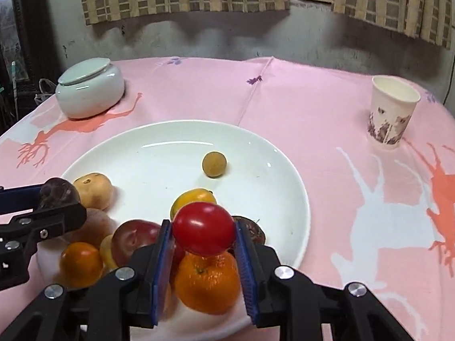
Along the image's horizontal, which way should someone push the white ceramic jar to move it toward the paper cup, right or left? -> right
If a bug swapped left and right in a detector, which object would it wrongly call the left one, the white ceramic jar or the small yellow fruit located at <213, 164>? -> the small yellow fruit
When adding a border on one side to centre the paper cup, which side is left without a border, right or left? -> left
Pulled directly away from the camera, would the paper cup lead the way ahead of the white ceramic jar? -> no
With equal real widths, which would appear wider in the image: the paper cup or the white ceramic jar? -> the paper cup
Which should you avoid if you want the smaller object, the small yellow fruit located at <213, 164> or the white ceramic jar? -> the white ceramic jar
